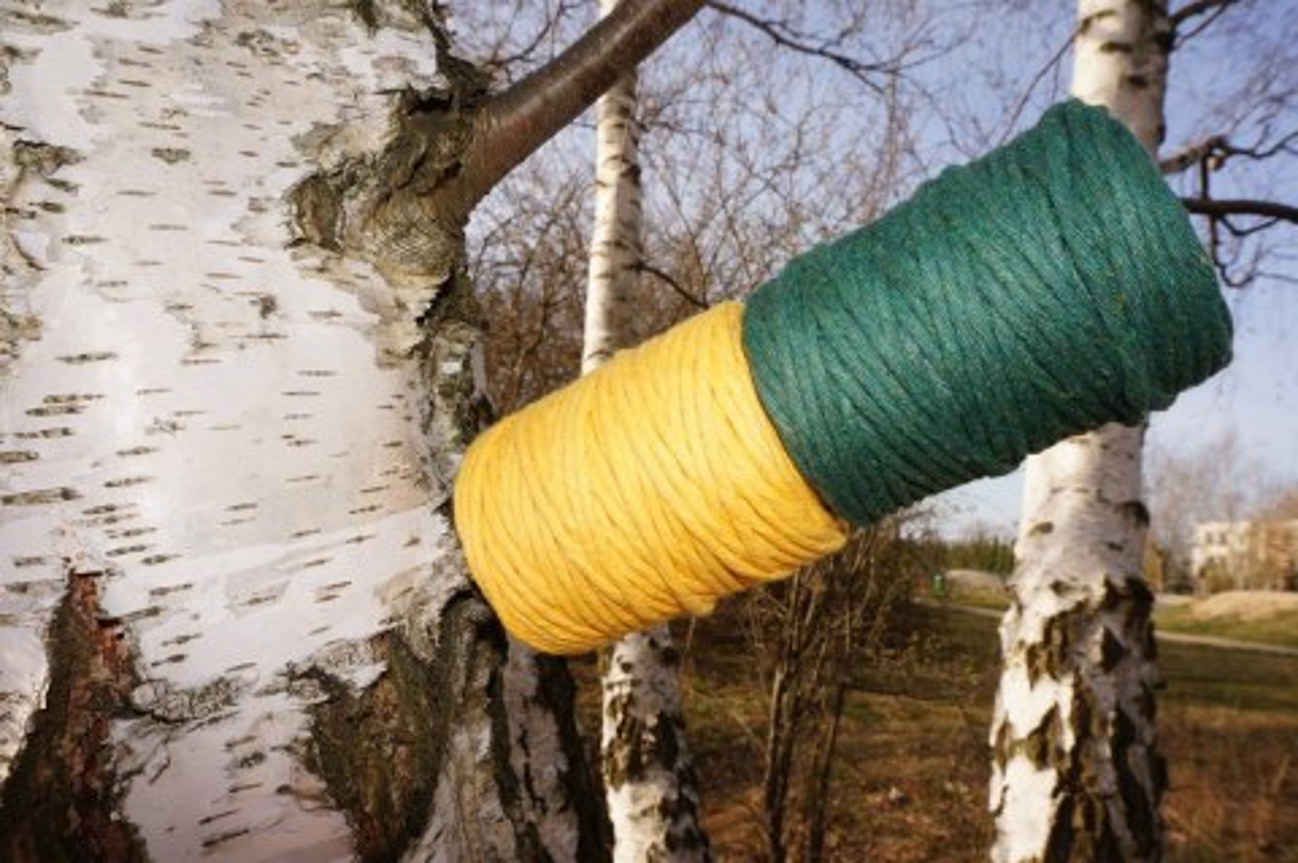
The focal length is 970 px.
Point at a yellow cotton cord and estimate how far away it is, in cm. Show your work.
Location: (636, 493)
Edges: (471, 569), (774, 431)
Span in the image = √((774 − 471)² + (569 − 431)²) = 333 px
True span ≈ 12.5 cm
Depth = focal length × true span ÷ span in the image = 970 × 12.5 ÷ 333 = 36.4 cm
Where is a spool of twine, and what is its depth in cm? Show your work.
Location: (850, 390)
Edges: (477, 574), (1185, 217)
Span in the image = √((1185 − 477)² + (574 − 217)²) = 793 px
True span ≈ 28.0 cm
Depth = focal length × true span ÷ span in the image = 970 × 28.0 ÷ 793 = 34.2 cm
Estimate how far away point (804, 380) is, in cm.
34.1
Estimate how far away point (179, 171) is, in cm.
34.1
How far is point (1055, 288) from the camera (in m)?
0.315
